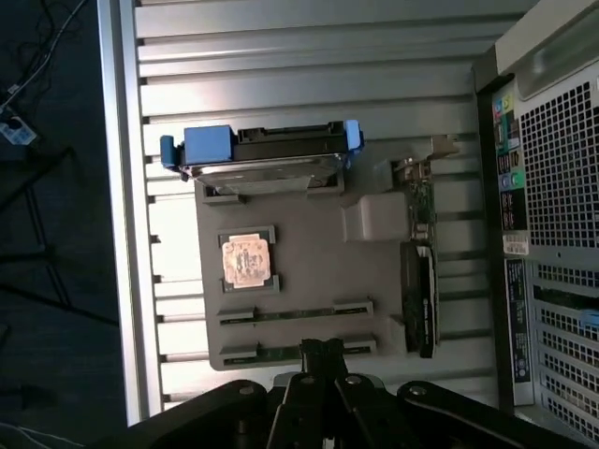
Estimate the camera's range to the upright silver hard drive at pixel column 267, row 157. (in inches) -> The depth is 8.4 in.
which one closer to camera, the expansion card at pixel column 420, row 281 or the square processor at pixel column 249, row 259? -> Going with the expansion card.
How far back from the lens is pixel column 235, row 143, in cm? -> That's 21.5 cm.
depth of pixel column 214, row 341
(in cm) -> It's about 35.9 cm away.
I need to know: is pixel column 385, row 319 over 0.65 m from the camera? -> No
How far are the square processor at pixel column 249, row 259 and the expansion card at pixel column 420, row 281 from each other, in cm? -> I get 15.3 cm.
